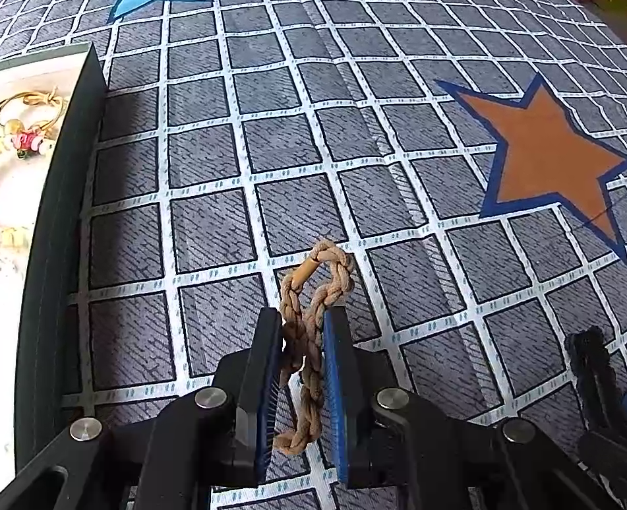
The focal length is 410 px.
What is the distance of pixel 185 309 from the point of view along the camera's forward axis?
0.501ft

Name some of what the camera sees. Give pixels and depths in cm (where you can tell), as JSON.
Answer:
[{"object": "braided rope bracelet", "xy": [309, 330]}, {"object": "table", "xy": [366, 134], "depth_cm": 20.6}]

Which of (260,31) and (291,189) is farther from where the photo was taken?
(260,31)

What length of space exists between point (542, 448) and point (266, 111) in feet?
0.650

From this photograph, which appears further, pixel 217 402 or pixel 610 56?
pixel 610 56

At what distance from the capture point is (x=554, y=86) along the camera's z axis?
25.5 cm

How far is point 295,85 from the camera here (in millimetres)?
219

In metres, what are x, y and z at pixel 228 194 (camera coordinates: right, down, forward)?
(-0.039, -0.027, 0.180)

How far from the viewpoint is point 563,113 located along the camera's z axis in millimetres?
239

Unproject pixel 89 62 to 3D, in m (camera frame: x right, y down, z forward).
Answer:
(-0.120, -0.100, 0.176)

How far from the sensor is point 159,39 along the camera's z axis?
0.779 feet

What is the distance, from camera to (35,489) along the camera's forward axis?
2.06 inches

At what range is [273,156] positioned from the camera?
7.52 inches

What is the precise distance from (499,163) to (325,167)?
0.329ft

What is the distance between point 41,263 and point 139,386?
0.058 meters

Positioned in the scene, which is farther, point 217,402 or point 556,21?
point 556,21

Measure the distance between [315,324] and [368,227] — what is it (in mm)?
62

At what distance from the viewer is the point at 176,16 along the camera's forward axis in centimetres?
25.3
